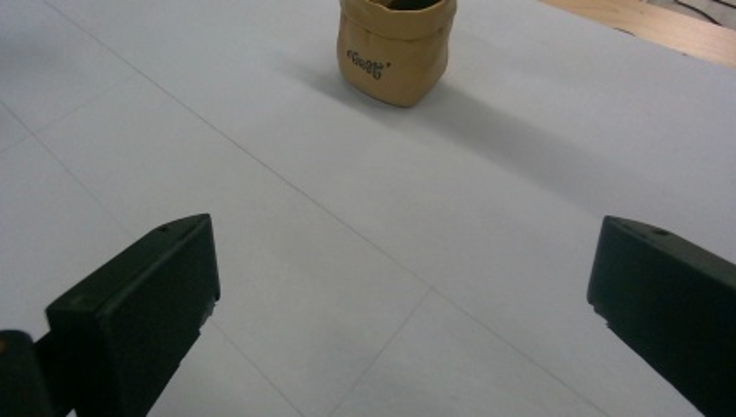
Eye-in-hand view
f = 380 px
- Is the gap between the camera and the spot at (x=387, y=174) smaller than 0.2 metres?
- No.
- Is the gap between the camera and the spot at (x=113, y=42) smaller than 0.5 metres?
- Yes.
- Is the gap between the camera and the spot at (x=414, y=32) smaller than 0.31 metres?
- Yes.
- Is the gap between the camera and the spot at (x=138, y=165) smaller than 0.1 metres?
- No.
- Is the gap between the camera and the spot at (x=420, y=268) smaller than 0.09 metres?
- No.
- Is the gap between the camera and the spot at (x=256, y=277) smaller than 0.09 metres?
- No.
